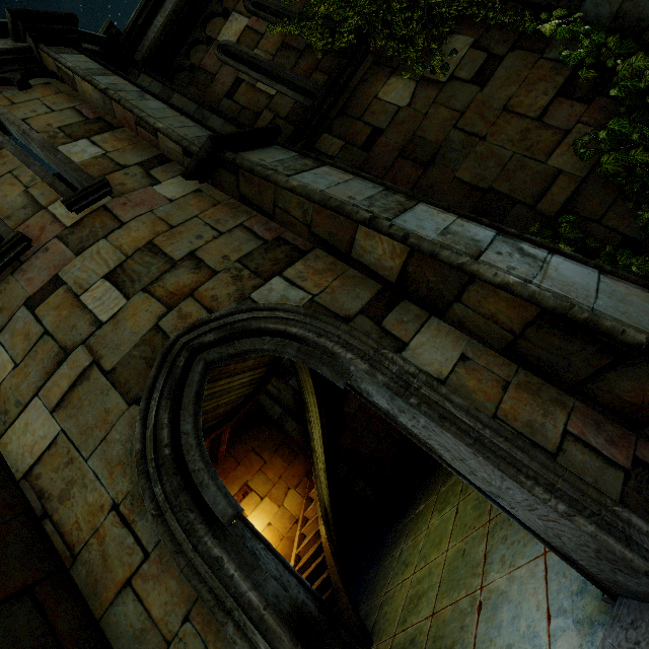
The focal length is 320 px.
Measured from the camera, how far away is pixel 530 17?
14.0 ft

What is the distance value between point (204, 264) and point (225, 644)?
287 cm

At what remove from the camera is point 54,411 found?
2754mm

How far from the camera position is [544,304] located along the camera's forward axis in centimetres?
222

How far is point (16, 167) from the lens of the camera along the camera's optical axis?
3.89m

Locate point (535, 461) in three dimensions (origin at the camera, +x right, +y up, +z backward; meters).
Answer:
(1.42, -0.92, -2.18)

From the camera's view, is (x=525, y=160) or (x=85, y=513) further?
(x=525, y=160)

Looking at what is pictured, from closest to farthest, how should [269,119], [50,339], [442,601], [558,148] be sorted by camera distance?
[50,339] < [558,148] < [442,601] < [269,119]

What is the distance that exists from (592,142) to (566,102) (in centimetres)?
63

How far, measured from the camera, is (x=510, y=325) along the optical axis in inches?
101

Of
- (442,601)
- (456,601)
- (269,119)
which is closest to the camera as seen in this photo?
(456,601)

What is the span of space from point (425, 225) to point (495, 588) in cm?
442

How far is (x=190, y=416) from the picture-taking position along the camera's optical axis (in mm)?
2688

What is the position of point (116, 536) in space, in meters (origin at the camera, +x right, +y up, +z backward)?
(-1.50, -1.53, -2.33)

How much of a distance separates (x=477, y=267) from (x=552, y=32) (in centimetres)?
378

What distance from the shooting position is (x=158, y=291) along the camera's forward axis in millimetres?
3035

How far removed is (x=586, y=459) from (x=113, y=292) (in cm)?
412

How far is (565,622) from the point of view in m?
2.89

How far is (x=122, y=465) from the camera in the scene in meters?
2.47

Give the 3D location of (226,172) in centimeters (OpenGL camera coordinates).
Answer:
(-111, 172, -369)

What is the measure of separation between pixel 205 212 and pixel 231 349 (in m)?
1.76

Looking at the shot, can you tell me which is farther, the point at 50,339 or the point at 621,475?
the point at 50,339

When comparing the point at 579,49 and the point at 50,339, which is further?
the point at 579,49
